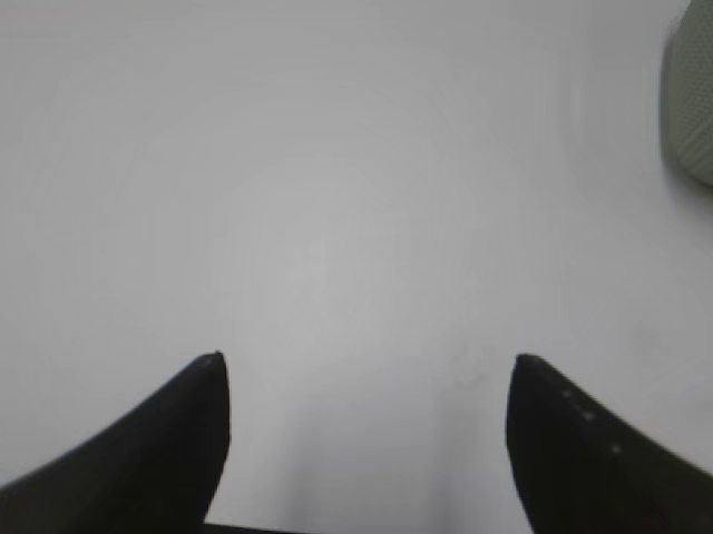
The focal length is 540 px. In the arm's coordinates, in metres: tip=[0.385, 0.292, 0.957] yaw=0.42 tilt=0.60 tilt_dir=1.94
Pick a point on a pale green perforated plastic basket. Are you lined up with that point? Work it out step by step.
Pale green perforated plastic basket: pixel (693, 100)
Where the gripper would land, going straight down: (351, 392)
Offset right in the image ≈ 0.201 m
Offset up in the image ≈ 0.174 m
Image right, in the arm's axes = (cos(yaw), sin(yaw)) = (cos(0.42), sin(0.42)) = (0.913, 0.408)
Image up, in the arm's axes = (-sin(yaw), cos(yaw)) = (-0.408, 0.913)
Move = offset right × image right + offset up × image up = 0.201 × (0.913, 0.408) + 0.174 × (-0.408, 0.913) = (0.113, 0.241) m
New position = tip + move = (0.385, 0.292) + (0.113, 0.241) = (0.498, 0.533) m
Length of the move = √(0.113² + 0.241²) = 0.266 m
Lined up (within 0.02 m)? 0.266 ≥ 0.02, so no
